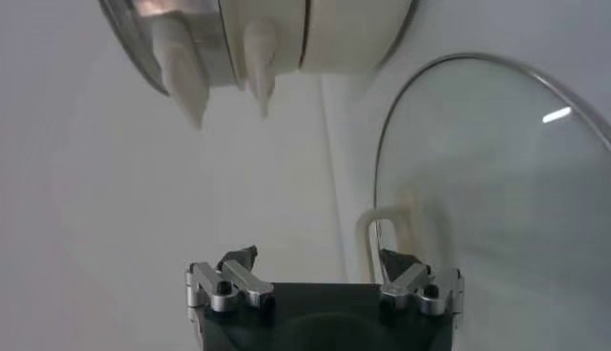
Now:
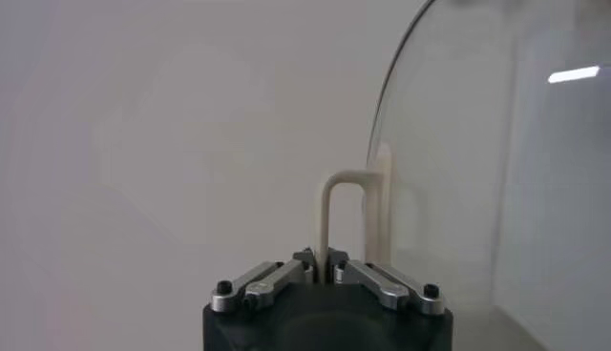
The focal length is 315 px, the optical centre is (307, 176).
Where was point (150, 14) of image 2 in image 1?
out of view
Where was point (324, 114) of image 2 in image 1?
[146, 191]
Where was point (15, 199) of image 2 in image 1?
out of view
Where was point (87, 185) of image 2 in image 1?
out of view
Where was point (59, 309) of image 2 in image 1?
out of view
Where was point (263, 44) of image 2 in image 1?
[76, 131]
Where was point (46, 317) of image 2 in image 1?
out of view
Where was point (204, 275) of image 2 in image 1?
out of view
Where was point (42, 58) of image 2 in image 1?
out of view
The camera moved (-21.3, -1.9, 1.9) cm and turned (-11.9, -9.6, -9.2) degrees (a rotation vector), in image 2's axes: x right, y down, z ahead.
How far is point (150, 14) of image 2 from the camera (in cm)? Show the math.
In image 1: out of view, so can't triangulate
Estimated depth ≈ 60.6 cm
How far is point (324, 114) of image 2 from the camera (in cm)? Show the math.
In image 1: (146, 191)
Lens distortion: small
Without the rotation = (146, 191) rotated by (11.9, 9.6, 9.2) degrees = (210, 106)
Shift in x = 210 - 324 = -114 px
Pixels from centre = 210 - 307 = -97 px
Depth = (focal length · move right - pixels from centre · move ahead) / shift = (315 · (-21.3) - (-97) · 1.9) / (-114) = (-6709.5 - (-184.3)) / (-114) = -6525.2 / (-114) = 57.2 cm
